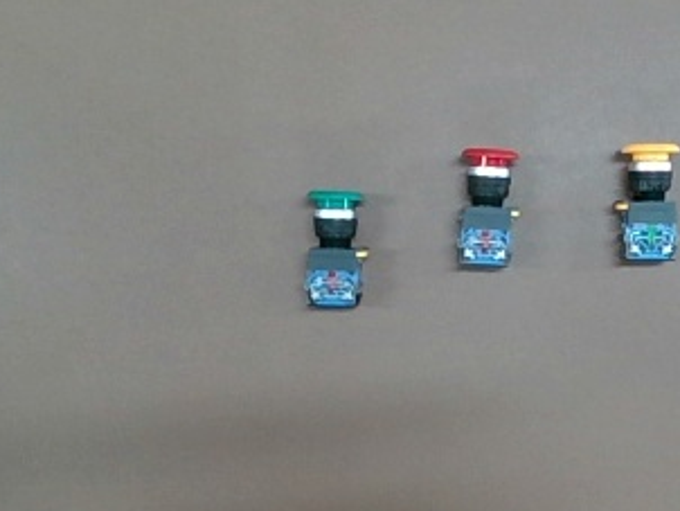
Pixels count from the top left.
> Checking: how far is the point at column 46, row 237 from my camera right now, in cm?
65.9 cm
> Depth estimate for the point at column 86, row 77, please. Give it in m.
0.653 m
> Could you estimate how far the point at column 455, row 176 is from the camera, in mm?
613 mm
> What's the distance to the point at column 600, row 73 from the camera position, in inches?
23.5 in
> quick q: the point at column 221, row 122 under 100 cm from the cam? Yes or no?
yes
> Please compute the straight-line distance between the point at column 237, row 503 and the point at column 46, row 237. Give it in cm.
23.3 cm
